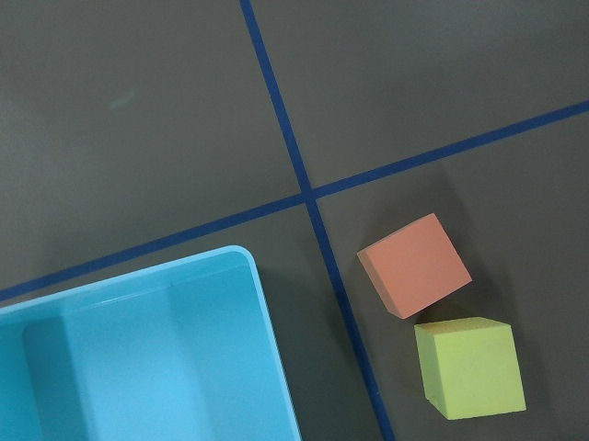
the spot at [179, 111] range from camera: 0.412 m
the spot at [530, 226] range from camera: 0.396 m
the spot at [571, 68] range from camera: 0.410 m
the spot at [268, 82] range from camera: 0.414 m
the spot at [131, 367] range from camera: 0.388 m
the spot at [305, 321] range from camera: 0.392 m
